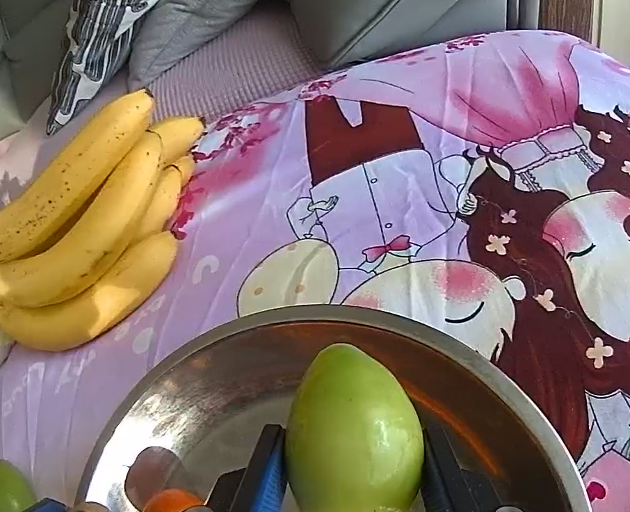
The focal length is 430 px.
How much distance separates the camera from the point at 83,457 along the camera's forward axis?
214 mm

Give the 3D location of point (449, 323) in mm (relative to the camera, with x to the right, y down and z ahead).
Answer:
(62, 30, 190)

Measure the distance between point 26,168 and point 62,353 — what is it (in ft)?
1.313

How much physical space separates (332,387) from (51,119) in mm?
624

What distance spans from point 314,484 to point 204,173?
296 mm

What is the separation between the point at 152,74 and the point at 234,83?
0.444 feet

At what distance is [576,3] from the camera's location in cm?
42.7

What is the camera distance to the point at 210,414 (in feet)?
0.659

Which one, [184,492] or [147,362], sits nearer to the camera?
[184,492]

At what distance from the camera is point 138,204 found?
0.260 metres

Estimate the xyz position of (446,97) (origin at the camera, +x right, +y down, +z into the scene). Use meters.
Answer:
(0.097, -0.124, 0.302)

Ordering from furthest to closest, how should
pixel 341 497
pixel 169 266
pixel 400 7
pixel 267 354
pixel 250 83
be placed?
pixel 250 83 → pixel 400 7 → pixel 169 266 → pixel 267 354 → pixel 341 497

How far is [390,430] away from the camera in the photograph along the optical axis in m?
0.094

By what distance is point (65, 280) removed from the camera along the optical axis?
0.804 ft

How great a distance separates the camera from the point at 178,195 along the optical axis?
1.020 ft

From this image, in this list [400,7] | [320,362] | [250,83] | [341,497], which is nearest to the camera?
[341,497]

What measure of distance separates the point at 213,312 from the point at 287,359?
66 mm

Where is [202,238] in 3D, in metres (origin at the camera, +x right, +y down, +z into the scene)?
(-0.079, -0.014, 0.292)

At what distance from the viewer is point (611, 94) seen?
0.824 feet

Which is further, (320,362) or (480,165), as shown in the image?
(480,165)

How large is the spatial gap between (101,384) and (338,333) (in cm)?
16.6

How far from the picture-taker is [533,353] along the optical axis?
0.168 m

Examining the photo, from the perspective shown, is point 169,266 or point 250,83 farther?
point 250,83
